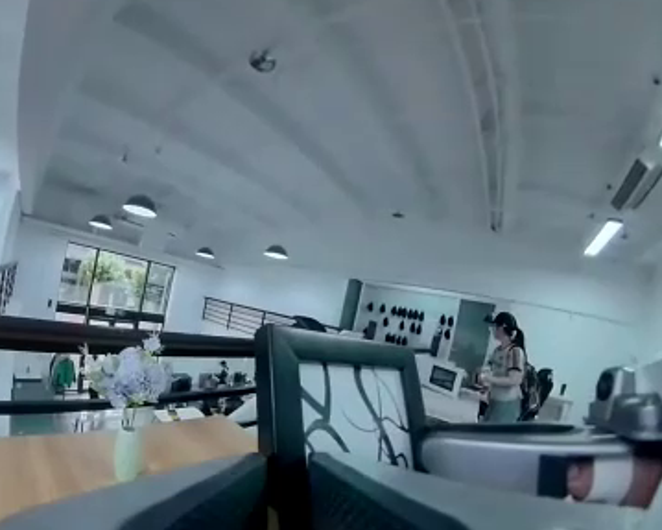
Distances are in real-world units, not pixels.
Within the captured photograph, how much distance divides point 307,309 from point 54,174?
6601 millimetres

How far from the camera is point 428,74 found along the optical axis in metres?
2.503

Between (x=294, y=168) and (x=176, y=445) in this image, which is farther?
(x=294, y=168)

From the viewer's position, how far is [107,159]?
13.921 feet

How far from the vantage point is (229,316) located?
6654 millimetres

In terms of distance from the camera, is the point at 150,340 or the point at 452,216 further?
the point at 452,216

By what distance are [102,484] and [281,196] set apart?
5.836m

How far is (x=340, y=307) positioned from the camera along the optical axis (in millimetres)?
6192

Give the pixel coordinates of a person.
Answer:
[504,364]

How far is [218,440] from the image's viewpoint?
667mm

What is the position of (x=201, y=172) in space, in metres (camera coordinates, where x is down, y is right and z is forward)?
(-1.838, -2.391, 4.970)

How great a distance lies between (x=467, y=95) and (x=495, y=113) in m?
0.333

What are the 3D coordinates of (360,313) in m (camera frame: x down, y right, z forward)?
(1.099, 0.699, 6.435)

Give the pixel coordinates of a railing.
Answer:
[13,337]

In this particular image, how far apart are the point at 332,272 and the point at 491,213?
3.450 m

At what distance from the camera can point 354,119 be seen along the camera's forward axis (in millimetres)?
3412

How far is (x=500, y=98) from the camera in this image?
92.66 inches

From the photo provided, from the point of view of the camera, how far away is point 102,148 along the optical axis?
391.2 cm
